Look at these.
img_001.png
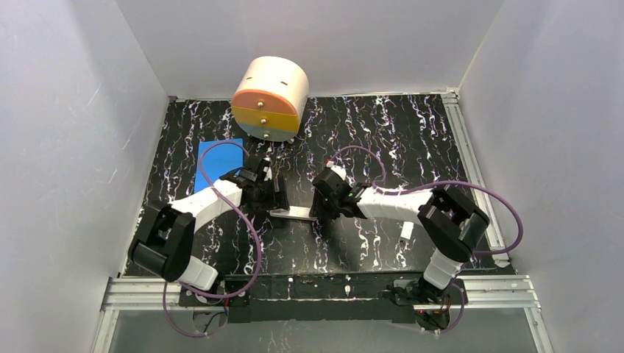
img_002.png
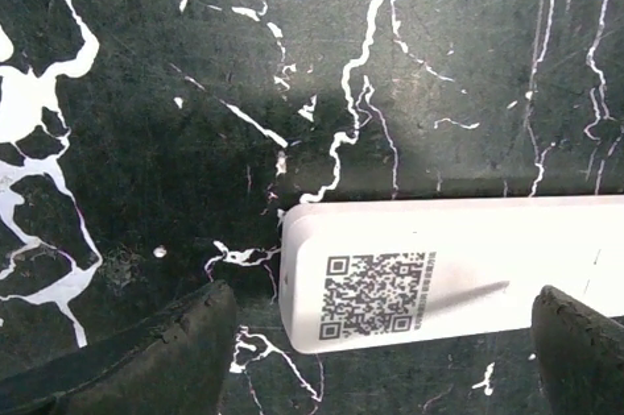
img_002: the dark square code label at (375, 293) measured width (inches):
1.1
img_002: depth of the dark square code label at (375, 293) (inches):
5.7
